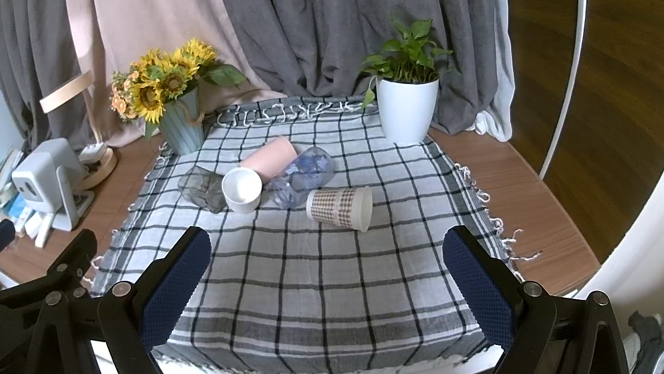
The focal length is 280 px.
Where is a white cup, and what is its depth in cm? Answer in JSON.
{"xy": [241, 182], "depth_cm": 46.2}
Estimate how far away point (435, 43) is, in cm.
58.4
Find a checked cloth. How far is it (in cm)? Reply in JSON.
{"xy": [295, 294], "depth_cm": 34.7}
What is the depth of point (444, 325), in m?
0.28
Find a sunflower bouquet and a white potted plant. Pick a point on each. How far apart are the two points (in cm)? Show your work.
Sunflower bouquet: pixel (154, 80), depth ≈ 49.5 cm
White potted plant: pixel (405, 74), depth ≈ 58.9 cm
Difference in the image plane ≈ 52.5 cm
Depth difference = 58.9 - 49.5 = 9.4 cm
Straight-line distance = √(difference in the image plane² + depth difference²) = √(52.5² + 9.4²) = 53.3 cm
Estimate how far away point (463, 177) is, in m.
0.50
